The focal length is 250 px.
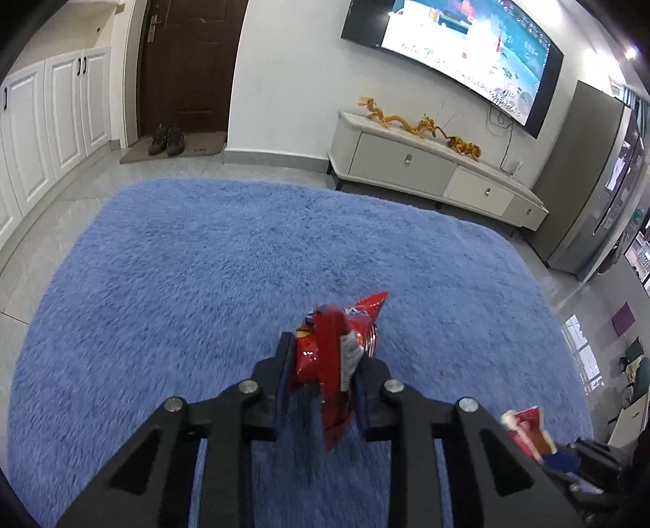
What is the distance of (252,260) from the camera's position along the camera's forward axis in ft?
0.620

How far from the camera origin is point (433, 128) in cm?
112.4

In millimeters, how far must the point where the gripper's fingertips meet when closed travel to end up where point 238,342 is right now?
52

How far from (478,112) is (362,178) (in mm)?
978

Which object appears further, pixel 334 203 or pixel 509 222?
pixel 509 222

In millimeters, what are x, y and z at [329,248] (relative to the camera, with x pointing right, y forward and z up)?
(7, 217, 22)

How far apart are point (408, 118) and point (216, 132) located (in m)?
1.426

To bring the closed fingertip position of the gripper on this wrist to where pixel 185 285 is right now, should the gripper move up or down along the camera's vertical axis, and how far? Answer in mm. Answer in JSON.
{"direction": "up", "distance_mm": 26}

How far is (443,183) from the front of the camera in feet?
3.997

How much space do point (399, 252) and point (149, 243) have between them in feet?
0.763

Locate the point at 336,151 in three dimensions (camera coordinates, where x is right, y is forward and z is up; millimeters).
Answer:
(83, 1190, 637)

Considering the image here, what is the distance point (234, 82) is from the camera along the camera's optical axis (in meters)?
0.955

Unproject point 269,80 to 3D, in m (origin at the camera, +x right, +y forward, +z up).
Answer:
(-0.262, 0.974, 0.989)

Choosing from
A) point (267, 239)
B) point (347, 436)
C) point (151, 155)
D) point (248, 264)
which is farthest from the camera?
point (151, 155)

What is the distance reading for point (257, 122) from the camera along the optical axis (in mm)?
1152

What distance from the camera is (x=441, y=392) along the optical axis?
0.470ft

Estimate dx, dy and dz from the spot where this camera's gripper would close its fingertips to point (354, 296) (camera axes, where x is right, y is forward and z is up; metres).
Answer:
(0.026, 0.056, 0.017)

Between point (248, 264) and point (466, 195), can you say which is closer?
point (248, 264)

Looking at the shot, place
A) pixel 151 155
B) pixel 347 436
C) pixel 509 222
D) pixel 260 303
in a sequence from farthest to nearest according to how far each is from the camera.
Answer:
pixel 509 222 → pixel 151 155 → pixel 260 303 → pixel 347 436

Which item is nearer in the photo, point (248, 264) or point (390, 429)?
point (390, 429)

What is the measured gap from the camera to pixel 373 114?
1073 mm

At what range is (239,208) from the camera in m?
0.230

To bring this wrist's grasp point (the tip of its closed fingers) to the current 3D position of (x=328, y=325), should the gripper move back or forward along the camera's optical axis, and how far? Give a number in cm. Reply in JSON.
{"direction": "back", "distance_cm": 4.8}

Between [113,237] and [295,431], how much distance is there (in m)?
0.222

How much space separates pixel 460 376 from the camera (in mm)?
154

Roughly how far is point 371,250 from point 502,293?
0.549 ft

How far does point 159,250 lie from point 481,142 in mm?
1857
